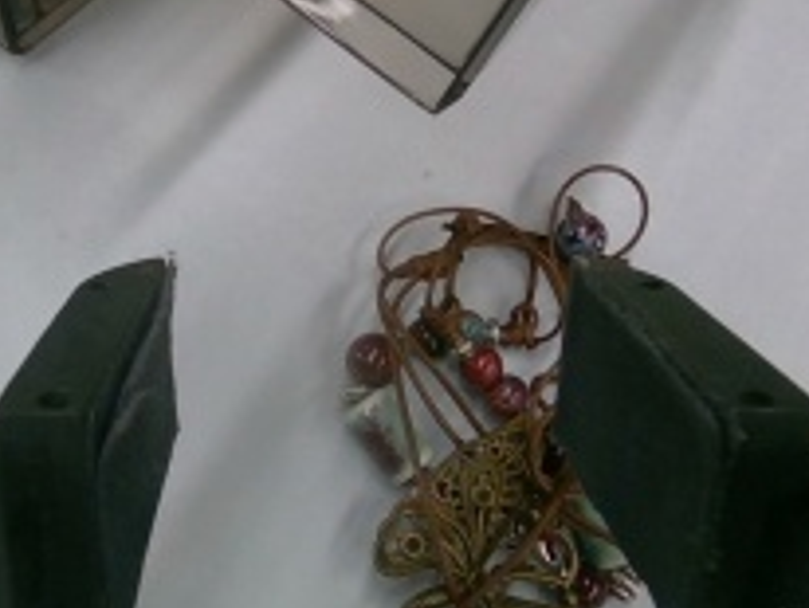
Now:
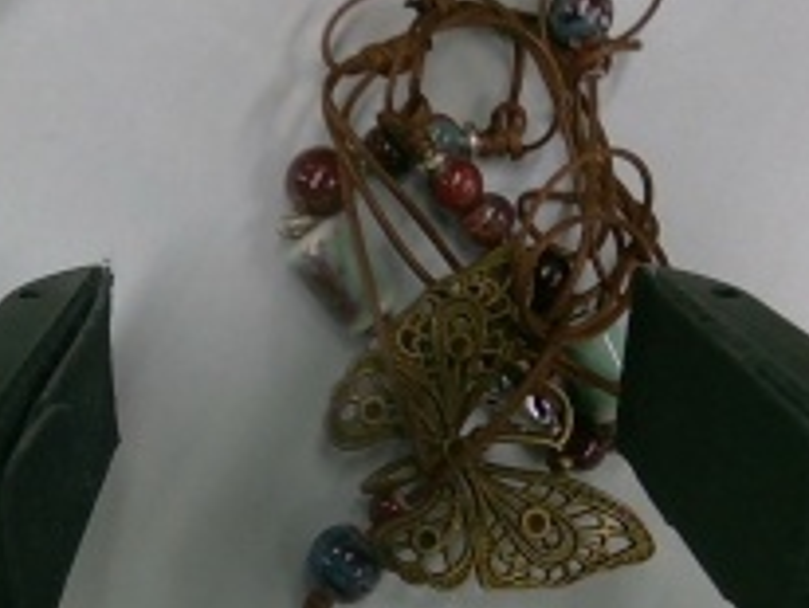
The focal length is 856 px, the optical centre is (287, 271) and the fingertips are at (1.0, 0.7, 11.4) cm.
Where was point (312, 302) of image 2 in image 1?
[364, 455]
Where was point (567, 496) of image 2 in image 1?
out of view
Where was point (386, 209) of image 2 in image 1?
[426, 384]
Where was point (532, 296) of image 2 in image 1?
[541, 458]
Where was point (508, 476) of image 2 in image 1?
[524, 607]
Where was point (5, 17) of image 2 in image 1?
[136, 224]
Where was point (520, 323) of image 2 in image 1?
[532, 480]
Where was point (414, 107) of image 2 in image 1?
[448, 305]
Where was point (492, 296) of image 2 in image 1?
[510, 456]
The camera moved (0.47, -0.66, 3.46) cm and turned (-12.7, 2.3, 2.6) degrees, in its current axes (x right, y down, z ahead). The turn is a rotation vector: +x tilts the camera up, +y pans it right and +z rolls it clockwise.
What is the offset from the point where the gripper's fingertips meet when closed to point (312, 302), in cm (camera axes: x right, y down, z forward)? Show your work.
Same point in image 1: (364, 455)
Lens distortion: small
Corrected for the turn = (364, 455) rotated by (12.7, -2.3, -2.6) degrees = (332, 260)
Parallax in y = 260 − 302 = -42 px
Pixels from centre = 260 − 271 = -11 px
Depth = (focal length × move down − pixels from centre × move ahead) ÷ parallax = (856 × (-0.66) − (-11) × 3.46) ÷ (-42) = (-564.96 − (-38.06)) ÷ (-42) = -526.9 ÷ (-42) = 12.5 cm
Right of the camera = (x − centre x) × depth ÷ focal length = (312 − 287) × 12.5 ÷ 856 = 0.4 cm
Down from the camera = (y − centre y) × depth ÷ focal length = (302 − 271) × 12.5 ÷ 856 = 0.5 cm
From the fingertips = (right, down, depth) − fingertips = (0.4, 0.5, 12.5) − (1.0, 0.7, 11.4) = (-0.6, -0.2, 1.1) cm
Would the fingertips close on that exact spot? maybe
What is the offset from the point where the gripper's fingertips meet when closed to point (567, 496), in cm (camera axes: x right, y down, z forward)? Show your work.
Same point in image 1: out of view, so can't triangulate
Estimated depth ≈ 12.0 cm
Right of the camera = (x − centre x) × depth ÷ focal length = (567 − 287) × 12.0 ÷ 856 = 3.9 cm
Down from the camera = (y − centre y) × depth ÷ focal length = (496 − 271) × 12.0 ÷ 856 = 3.2 cm
From the fingertips = (right, down, depth) − fingertips = (3.9, 3.2, 12.0) − (1.0, 0.7, 11.4) = (2.9, 2.5, 0.6) cm
Would the fingertips close on that exact spot? no
